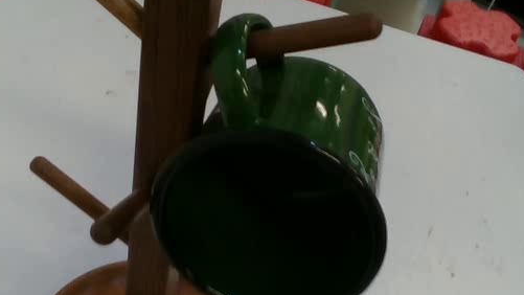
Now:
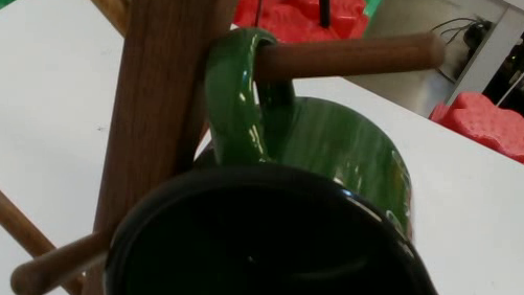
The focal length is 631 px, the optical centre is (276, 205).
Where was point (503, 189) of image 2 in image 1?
[490, 91]
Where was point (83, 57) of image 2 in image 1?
[81, 28]
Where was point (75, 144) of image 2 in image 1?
[89, 111]
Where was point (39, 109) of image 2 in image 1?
[51, 83]
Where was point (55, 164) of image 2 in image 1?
[75, 131]
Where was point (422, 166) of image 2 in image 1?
[410, 82]
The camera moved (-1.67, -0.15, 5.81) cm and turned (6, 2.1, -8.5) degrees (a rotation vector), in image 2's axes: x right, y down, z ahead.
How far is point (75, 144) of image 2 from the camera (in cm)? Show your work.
In image 1: (89, 111)
Lens distortion: small
Without the rotation = (89, 111) rotated by (-6, -2.1, 8.5) degrees = (77, 149)
Parallax in y = 149 - 144 = 5 px, too small to triangulate
Depth by eye ~ 53.2 cm
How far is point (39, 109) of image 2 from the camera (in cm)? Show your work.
In image 1: (51, 83)
Lens distortion: small
Without the rotation = (51, 83) rotated by (-6, -2.1, 8.5) degrees = (44, 116)
Parallax in y = 116 - 109 = 7 px, too small to triangulate
Depth by eye ~ 54.6 cm
